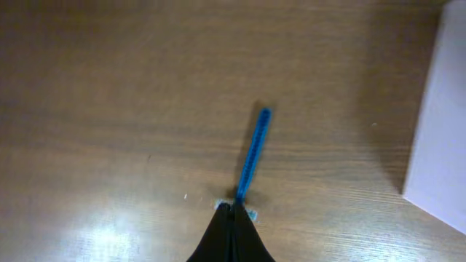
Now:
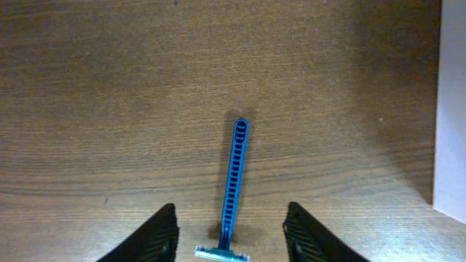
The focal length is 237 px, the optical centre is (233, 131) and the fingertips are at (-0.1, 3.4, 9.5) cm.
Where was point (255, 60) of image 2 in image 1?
[284, 64]
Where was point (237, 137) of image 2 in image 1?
[260, 122]
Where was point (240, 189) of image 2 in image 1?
[257, 162]
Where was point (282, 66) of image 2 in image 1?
[305, 72]
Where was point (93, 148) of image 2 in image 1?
[144, 115]
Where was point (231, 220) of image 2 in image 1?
[246, 184]
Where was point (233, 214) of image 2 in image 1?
[248, 180]
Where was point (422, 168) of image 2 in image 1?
[399, 166]
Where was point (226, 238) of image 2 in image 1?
[240, 197]
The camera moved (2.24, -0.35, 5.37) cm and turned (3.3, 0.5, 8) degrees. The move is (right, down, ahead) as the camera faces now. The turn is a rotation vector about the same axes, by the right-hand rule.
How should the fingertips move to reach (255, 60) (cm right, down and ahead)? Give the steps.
Same point in image 1: (284, 64)
Lens distortion: small
Without the rotation = (284, 64) rotated by (-3.3, -0.5, -8) degrees = (272, 72)
Disparity in x = 272 - 255 = 17 px
Pixels from centre = 272 - 233 = 39 px
Depth = (focal length · move right - pixels from centre · move ahead) / disparity = (237 · 2.24 - 39 · 5.37) / 17 = (530.88 - 209.43) / 17 = 321.45 / 17 = 18.9 cm
Right of the camera = (x - centre x) · depth / focal length = (255 - 233) · 18.9 / 237 = 1.8 cm
Down from the camera = (y - centre y) · depth / focal length = (60 - 131) · 18.9 / 237 = -5.7 cm
Offset = (right, down, depth) - fingertips = (1.8, -5.7, 18.9) - (-0.1, 3.4, 9.5) = (1.9, -9.1, 9.4) cm
Between the fingers? no
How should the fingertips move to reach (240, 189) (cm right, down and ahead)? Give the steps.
Same point in image 1: (257, 162)
Lens distortion: small
Without the rotation = (257, 162) rotated by (-3.3, -0.5, -8) degrees = (260, 172)
Disparity in x = 260 - 240 = 20 px
Pixels from centre = 260 - 233 = 27 px
Depth = (focal length · move right - pixels from centre · move ahead) / disparity = (237 · 2.24 - 27 · 5.37) / 20 = (530.88 - 144.99) / 20 = 385.89 / 20 = 19.3 cm
Right of the camera = (x - centre x) · depth / focal length = (240 - 233) · 19.3 / 237 = 0.6 cm
Down from the camera = (y - centre y) · depth / focal length = (189 - 131) · 19.3 / 237 = 4.7 cm
Offset = (right, down, depth) - fingertips = (0.6, 4.7, 19.3) - (-0.1, 3.4, 9.5) = (0.7, 1.3, 9.8) cm
Between the fingers? no
